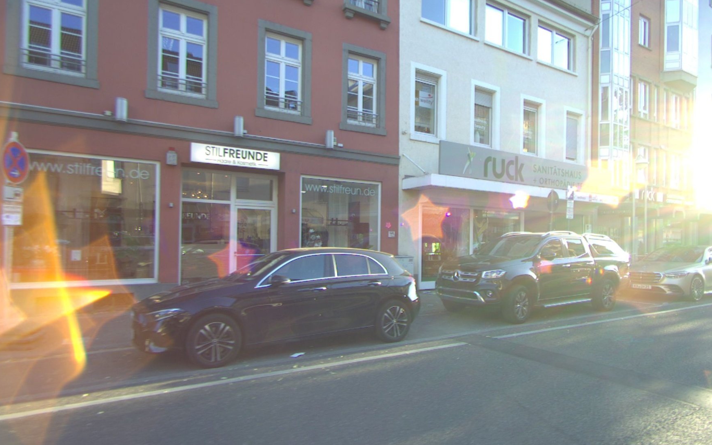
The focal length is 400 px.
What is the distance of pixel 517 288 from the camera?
7.71 meters

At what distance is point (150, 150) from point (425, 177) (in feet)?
21.6

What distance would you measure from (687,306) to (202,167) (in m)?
11.8

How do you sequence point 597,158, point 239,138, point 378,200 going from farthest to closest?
point 597,158, point 378,200, point 239,138

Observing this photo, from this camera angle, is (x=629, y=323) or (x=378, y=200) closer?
(x=629, y=323)

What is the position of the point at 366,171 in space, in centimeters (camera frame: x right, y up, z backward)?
(29, 136, -1114)

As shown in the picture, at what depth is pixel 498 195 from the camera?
43.1 ft

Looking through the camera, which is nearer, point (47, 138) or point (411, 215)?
point (47, 138)

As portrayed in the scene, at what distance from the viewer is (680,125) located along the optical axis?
20721mm

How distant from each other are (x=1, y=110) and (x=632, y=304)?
13833 millimetres

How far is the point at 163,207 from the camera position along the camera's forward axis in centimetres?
856

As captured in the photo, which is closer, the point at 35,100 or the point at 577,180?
the point at 35,100

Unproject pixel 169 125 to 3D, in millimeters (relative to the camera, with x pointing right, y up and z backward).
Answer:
(-3980, 1988, -8572)

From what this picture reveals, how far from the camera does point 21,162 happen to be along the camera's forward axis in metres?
5.97

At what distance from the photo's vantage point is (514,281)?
783 cm

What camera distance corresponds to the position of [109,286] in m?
7.98

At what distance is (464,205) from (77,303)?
1064 cm

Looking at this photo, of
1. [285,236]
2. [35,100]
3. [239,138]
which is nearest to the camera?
[35,100]

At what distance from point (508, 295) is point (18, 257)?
35.7 ft

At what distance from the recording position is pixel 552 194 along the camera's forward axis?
470 inches

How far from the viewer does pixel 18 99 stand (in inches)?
289

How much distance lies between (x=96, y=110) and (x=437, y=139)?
7931 mm

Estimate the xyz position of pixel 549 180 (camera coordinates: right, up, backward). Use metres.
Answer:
(6.33, 1.34, -13.27)
